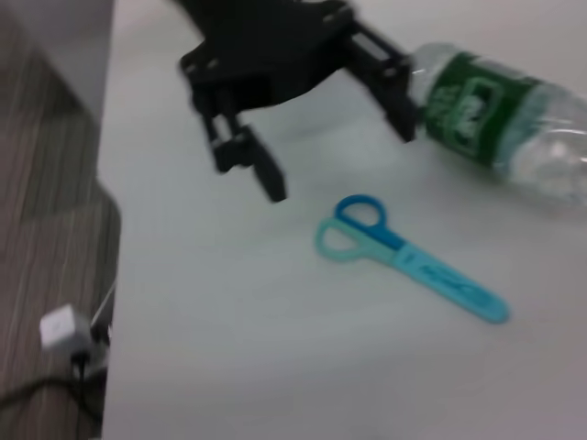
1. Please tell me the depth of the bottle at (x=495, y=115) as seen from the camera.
316 mm.
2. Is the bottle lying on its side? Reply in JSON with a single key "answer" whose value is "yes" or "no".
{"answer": "yes"}
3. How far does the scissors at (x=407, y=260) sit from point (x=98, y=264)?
I'd say 1150 mm.
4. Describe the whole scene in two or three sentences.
A pair of blue and teal scissors lies on a white tabletop, near a clear plastic bottle with a green label on its side. A dark, blurry gripper reaches in from the top of the view. To the left, past the table's edge, is a brownish-grey floor with a small white object and a dark cable.
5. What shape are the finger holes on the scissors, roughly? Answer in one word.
Round
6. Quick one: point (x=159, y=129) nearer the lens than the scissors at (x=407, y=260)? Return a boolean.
False
